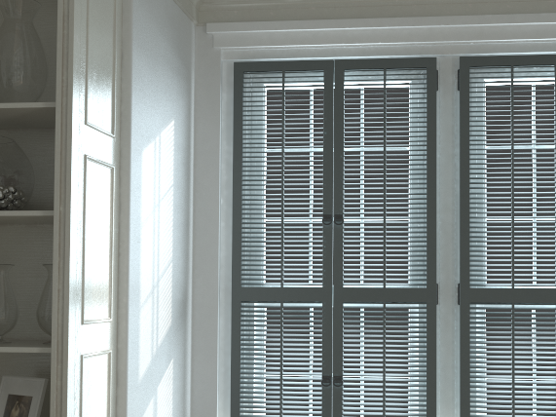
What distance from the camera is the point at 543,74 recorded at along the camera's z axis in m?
3.59

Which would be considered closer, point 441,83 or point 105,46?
point 105,46

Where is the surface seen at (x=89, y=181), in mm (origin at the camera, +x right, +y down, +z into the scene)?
(-580, -81, 2714)

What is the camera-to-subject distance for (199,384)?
3675 millimetres

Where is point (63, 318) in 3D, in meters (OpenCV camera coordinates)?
(-0.62, 0.32, 2.54)

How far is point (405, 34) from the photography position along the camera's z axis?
3.65 m

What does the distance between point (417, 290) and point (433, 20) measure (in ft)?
3.69

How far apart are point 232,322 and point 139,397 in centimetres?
71

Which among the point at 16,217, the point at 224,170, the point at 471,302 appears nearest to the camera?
the point at 16,217

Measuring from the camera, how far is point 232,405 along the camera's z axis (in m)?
3.62

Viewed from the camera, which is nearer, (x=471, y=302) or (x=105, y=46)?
(x=105, y=46)

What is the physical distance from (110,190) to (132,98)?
1.12 ft

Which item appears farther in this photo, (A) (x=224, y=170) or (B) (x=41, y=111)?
(A) (x=224, y=170)

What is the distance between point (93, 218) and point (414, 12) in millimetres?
1696

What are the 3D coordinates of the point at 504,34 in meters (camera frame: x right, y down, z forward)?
(0.94, -0.72, 3.58)

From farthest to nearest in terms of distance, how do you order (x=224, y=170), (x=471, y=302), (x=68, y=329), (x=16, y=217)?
(x=224, y=170), (x=471, y=302), (x=16, y=217), (x=68, y=329)

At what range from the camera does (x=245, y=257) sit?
3.73 m

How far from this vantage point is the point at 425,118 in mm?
3669

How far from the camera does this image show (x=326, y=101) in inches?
144

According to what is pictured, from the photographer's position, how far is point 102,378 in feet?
9.16

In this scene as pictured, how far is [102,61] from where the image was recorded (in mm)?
2846

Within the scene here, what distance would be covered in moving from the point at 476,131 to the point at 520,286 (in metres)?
0.67

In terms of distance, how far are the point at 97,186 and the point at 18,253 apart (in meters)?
0.44
